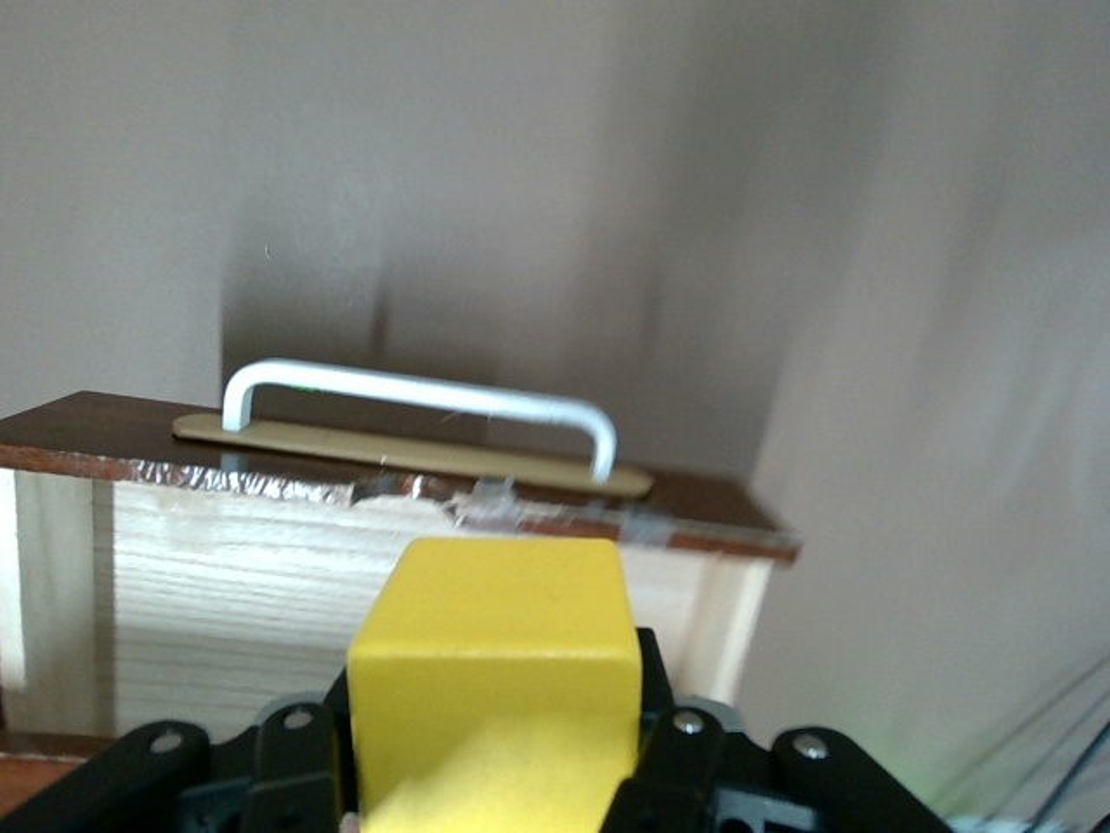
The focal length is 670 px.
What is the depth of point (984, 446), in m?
0.48
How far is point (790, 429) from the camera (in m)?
0.47
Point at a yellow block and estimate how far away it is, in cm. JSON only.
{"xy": [495, 655], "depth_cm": 11.4}
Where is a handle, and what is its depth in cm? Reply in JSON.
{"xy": [522, 406], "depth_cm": 29.0}
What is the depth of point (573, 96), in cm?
38.9
